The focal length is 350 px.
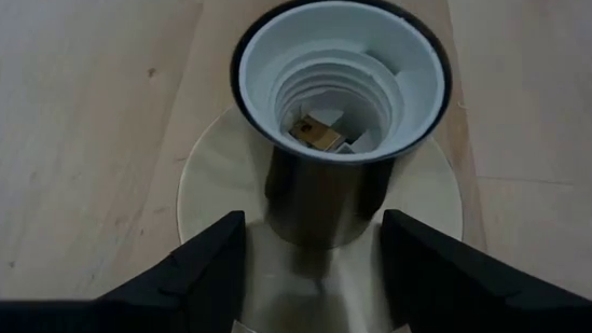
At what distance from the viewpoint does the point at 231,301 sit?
86 mm

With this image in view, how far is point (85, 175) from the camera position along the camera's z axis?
0.481ft

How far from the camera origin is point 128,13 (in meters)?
0.191

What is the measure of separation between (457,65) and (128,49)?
168mm

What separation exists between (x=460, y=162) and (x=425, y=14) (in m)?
0.089

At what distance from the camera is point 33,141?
154 millimetres

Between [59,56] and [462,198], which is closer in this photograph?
[462,198]

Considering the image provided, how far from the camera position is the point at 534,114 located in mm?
161

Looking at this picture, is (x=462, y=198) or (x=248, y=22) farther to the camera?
(x=248, y=22)

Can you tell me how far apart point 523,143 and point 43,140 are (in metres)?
0.214

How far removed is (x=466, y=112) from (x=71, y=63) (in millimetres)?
197

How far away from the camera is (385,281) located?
0.373ft

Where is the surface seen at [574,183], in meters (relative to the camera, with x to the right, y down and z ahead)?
(0.114, 0.007, 0.146)

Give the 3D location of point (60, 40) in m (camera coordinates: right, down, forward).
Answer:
(-0.127, -0.068, 0.183)

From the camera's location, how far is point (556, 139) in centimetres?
15.5

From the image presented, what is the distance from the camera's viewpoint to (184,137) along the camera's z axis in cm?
15.5

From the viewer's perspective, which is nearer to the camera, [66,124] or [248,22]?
[66,124]
